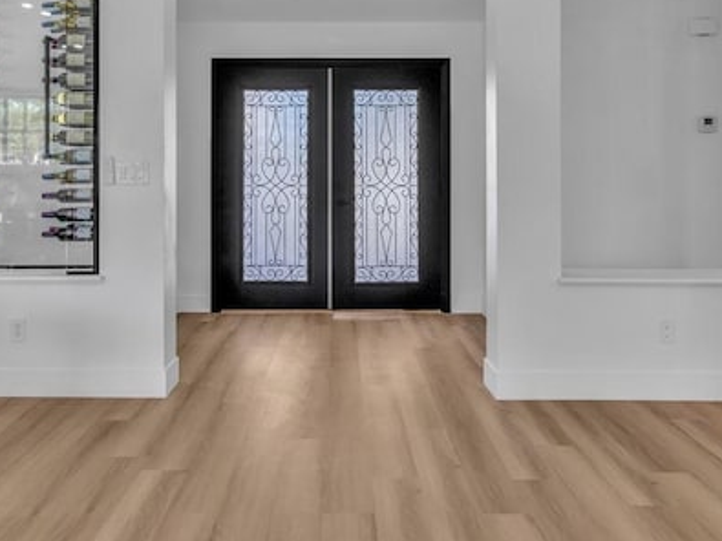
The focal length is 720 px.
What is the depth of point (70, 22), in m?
3.525
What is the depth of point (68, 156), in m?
3.516
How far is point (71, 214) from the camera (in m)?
3.516
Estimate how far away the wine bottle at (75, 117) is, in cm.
351.8
